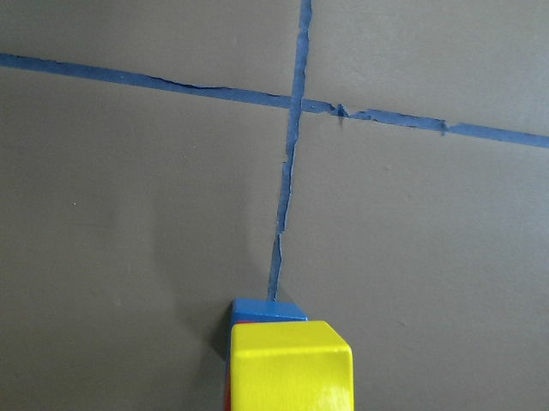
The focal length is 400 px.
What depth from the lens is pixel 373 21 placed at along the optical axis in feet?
1.08

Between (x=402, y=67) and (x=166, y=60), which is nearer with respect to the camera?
(x=166, y=60)

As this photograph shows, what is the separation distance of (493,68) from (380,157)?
0.13 meters

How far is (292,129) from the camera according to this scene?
317mm

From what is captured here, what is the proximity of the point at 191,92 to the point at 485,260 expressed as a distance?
27.5cm

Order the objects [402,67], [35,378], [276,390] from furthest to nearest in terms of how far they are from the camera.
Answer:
[402,67], [35,378], [276,390]

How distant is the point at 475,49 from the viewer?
340 millimetres

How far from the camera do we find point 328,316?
0.31m

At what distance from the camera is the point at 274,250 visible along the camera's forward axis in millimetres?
311

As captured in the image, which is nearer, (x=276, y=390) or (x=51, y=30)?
(x=276, y=390)

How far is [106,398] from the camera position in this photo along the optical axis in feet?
0.95

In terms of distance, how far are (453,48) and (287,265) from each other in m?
0.23

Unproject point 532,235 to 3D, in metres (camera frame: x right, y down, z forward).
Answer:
(0.218, 0.024, 0.337)

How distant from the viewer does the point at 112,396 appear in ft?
0.96

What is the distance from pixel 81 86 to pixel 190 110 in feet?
0.27

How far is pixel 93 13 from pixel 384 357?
13.82 inches

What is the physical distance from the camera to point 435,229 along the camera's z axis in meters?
0.33

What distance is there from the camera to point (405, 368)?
31.8 cm

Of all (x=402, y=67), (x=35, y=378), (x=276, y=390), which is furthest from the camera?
(x=402, y=67)

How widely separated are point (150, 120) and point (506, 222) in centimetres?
30.2

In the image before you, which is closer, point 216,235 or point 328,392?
point 328,392

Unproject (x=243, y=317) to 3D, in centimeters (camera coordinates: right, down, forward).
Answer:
(-2.0, 7.0, 25.6)

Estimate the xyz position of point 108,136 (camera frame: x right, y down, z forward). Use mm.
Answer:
(-125, -54, 301)
